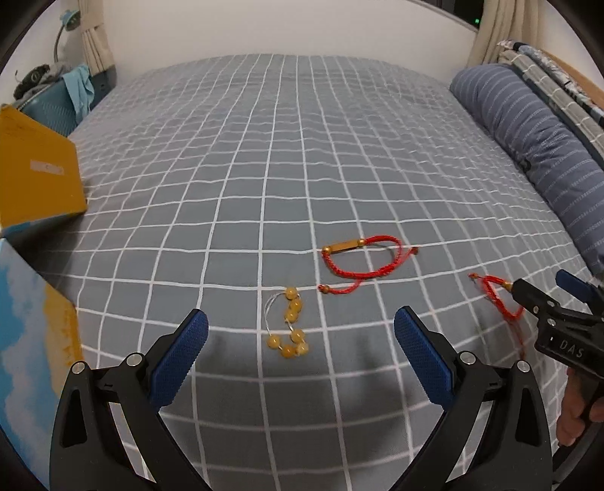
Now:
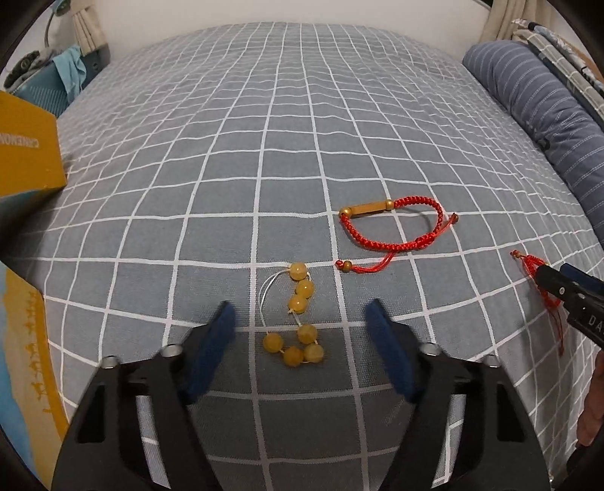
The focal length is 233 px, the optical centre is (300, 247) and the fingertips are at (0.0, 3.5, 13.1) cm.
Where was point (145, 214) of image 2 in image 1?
[172, 247]
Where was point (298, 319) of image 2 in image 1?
[291, 325]
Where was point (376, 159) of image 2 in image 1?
[355, 203]
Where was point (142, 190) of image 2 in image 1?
[167, 226]
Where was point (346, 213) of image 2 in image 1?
[327, 250]
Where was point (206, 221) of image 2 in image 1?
[223, 255]
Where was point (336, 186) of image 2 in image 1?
[321, 228]
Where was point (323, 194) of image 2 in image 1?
[310, 235]
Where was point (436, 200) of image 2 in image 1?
[402, 236]
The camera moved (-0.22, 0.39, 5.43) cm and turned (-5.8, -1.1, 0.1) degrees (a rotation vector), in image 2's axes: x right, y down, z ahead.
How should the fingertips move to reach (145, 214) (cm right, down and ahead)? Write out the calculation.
Match in image 1: (172, 247)
Lens distortion: too large to triangulate
Depth by eye ~ 14.6 cm
Right of the camera ~ -11.7 cm
Down from the camera ~ -2.5 cm
Offset = (right, down, depth) - fingertips = (-11.7, -2.5, 14.6) - (0.0, 3.5, 13.1) = (-11.7, -6.0, 1.5) cm
Between the fingers? no
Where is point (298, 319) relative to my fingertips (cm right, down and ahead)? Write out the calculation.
Match in image 1: (291, 325)
Lens distortion: too large to triangulate
Depth by eye ~ 11.5 cm
Right of the camera = (x - centre x) * depth / focal length = (298 - 300) * 11.5 / 233 = -0.1 cm
Down from the camera = (y - centre y) * depth / focal length = (319 - 247) * 11.5 / 233 = 3.6 cm
Offset = (right, down, depth) - fingertips = (-0.1, 3.6, 11.5) - (0.0, 3.5, 13.1) = (-0.1, 0.1, -1.6) cm
Between the fingers? yes
